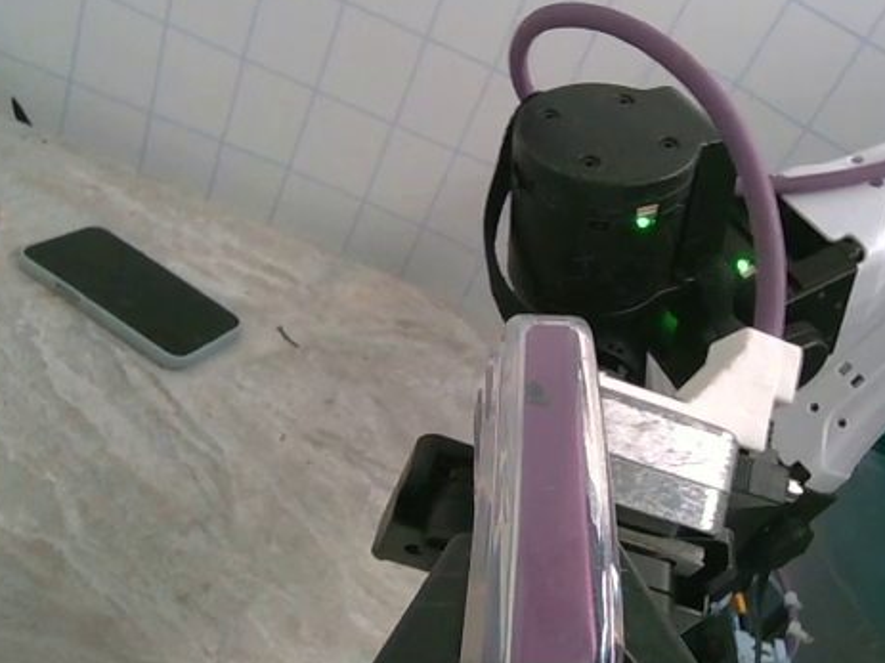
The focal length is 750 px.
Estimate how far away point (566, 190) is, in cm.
21.4
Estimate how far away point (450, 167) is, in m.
0.730
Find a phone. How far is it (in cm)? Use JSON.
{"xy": [123, 291], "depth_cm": 53.2}
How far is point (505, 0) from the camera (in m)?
0.648
